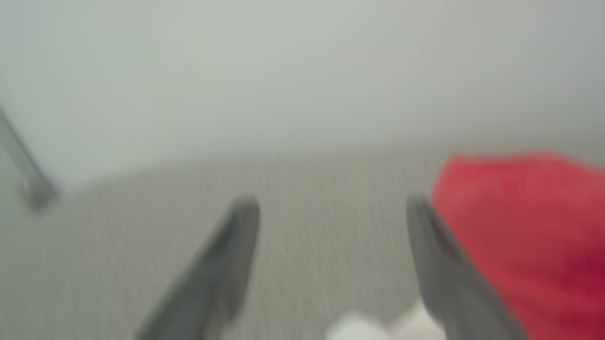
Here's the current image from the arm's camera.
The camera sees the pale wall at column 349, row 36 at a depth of 50.5 cm.
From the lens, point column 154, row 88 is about 60.3 cm away.
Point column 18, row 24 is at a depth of 58.2 cm.
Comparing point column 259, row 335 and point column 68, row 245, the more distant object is point column 68, row 245.
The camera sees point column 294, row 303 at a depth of 21.8 cm.
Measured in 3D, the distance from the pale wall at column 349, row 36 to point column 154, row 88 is 30.9 cm.
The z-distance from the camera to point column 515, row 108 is 51.1 cm.
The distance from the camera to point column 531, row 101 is 50.0 cm.
